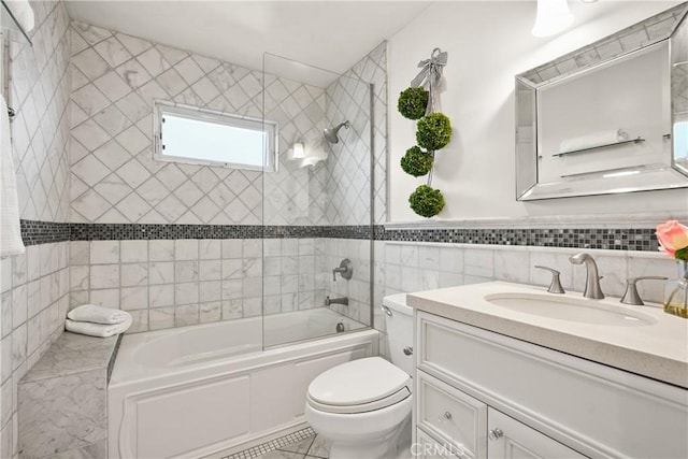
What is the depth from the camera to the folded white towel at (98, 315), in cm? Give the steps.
Opposite edges: (69, 311), (131, 318)
Actual size across the view ≈ 38.3 cm
Size in the image = sqrt((131 - 69)^2 + (318 - 311)^2) = 62 px
Focal length ≈ 320 px
Depth = focal length * actual size / size in the image = 320 * 38.3 / 62 = 197.7 cm
